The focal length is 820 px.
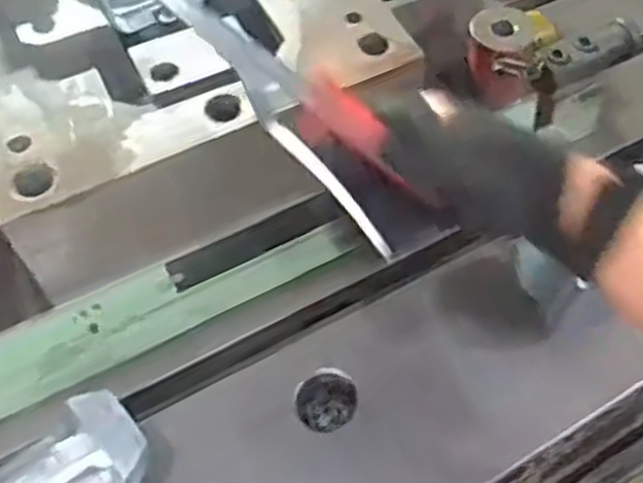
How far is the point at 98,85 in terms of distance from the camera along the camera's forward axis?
1.783ft

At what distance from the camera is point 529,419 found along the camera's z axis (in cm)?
62.2

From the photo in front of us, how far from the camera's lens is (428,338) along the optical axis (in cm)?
63.8

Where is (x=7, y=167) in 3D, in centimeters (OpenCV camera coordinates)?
(-17.2, -4.5, 51.2)

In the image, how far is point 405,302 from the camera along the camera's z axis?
2.087 ft

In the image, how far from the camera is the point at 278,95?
457mm

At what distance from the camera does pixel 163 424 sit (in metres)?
0.613

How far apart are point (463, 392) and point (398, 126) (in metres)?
0.271

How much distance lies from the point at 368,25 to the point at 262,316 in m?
0.239

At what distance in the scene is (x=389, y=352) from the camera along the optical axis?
0.636 meters

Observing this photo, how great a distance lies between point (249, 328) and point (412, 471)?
0.533 feet

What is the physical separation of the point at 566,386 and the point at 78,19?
43.3 cm

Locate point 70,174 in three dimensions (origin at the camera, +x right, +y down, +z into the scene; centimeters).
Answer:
(-13.7, -4.1, 50.5)

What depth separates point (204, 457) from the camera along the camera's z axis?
24.02 inches

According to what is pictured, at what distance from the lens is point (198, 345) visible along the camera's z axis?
0.654 metres

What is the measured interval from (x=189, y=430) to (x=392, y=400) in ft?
0.471

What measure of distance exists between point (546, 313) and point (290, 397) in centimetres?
20.2

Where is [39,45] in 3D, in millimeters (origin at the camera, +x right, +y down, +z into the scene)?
(-171, -125, 552)
